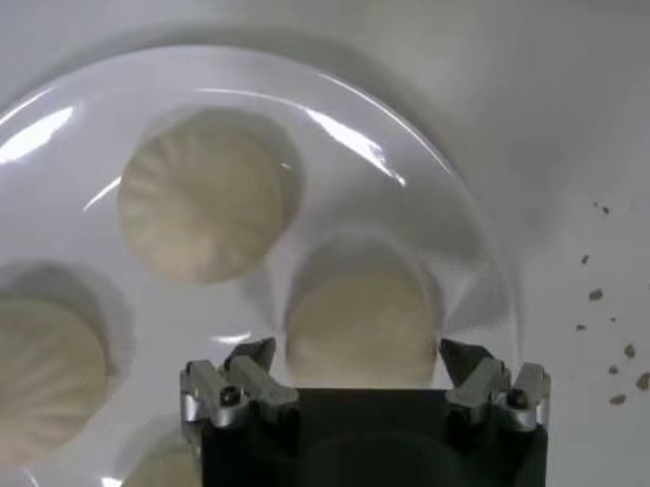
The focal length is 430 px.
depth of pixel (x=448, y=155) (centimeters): 24.5
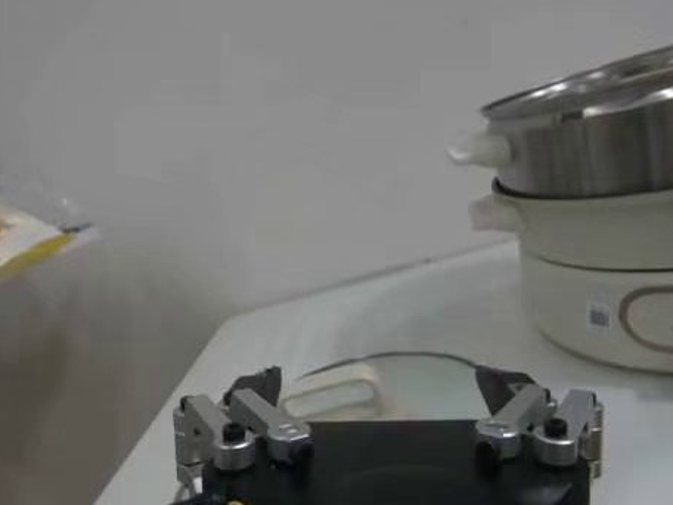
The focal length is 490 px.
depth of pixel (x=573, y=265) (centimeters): 37.0
